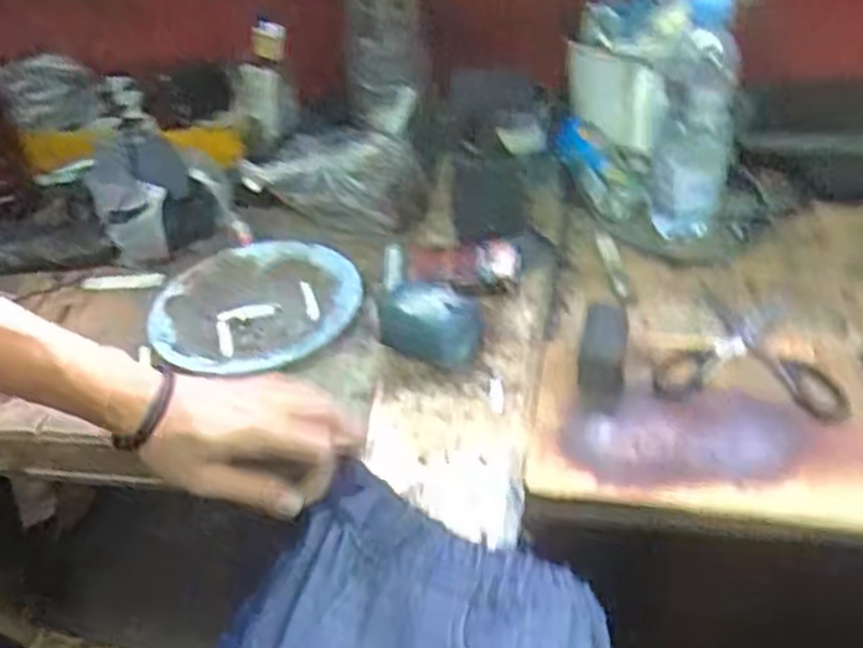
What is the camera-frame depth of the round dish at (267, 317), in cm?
85.6
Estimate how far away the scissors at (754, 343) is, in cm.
74.8
